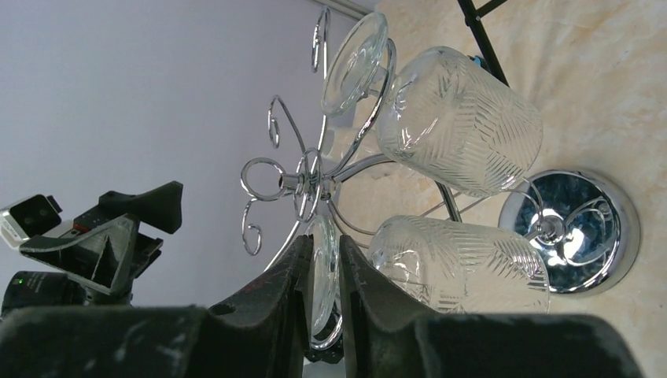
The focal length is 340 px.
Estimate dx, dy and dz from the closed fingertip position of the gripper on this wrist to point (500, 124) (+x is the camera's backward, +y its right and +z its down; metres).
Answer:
(-0.022, 0.088, -0.054)

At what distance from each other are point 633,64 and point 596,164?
0.355ft

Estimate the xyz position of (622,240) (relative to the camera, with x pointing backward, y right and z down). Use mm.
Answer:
(-326, 281, 48)

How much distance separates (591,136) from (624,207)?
0.09 metres

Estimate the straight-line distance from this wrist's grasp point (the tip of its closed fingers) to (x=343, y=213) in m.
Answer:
0.74

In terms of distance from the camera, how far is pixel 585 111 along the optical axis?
1.276ft

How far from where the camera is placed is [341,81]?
174mm

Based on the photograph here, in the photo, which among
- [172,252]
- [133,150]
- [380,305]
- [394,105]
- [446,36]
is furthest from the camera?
[172,252]

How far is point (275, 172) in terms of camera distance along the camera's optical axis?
89.5cm

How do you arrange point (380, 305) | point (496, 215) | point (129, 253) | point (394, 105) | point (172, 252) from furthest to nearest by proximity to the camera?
1. point (172, 252)
2. point (496, 215)
3. point (129, 253)
4. point (394, 105)
5. point (380, 305)

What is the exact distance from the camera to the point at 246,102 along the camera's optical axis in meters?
0.84

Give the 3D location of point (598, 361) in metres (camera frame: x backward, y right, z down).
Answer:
(-0.031, 0.024, 0.015)

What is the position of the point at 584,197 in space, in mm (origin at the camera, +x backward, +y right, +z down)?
(-359, 267, 6)

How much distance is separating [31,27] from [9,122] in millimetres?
189

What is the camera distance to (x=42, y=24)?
660mm

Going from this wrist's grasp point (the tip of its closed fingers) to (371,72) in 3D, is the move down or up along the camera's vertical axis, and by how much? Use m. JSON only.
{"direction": "up", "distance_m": 0.074}

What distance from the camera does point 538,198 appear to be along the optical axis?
15.77 inches

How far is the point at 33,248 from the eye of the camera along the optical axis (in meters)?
0.34

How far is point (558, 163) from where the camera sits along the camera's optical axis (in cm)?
40.8

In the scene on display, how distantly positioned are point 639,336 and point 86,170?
925mm

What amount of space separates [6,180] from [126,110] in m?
0.26

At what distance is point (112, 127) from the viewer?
72.7 centimetres

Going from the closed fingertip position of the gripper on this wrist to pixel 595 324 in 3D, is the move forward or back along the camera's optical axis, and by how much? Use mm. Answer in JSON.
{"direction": "back", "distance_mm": 115}

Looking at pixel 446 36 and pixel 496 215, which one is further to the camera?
pixel 446 36

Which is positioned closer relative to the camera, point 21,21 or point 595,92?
point 595,92

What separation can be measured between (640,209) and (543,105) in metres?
0.17

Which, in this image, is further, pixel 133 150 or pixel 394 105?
pixel 133 150
